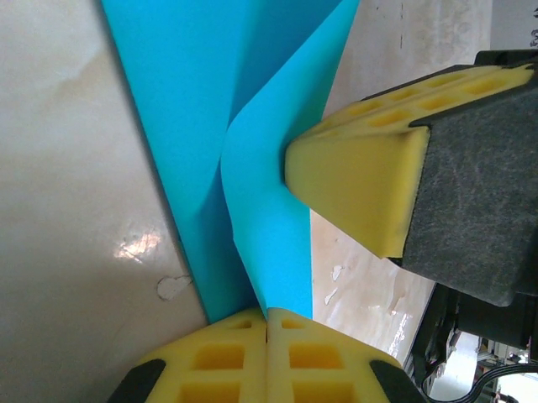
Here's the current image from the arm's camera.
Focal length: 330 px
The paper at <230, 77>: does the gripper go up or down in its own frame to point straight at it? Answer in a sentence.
For pointing at the paper at <230, 77>, the required vertical shift in gripper coordinates is up.
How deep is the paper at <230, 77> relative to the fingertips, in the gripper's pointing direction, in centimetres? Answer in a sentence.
The gripper's remaining advance to be level with the paper at <230, 77> is 1.1 cm.
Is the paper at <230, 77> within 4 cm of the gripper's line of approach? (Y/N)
N
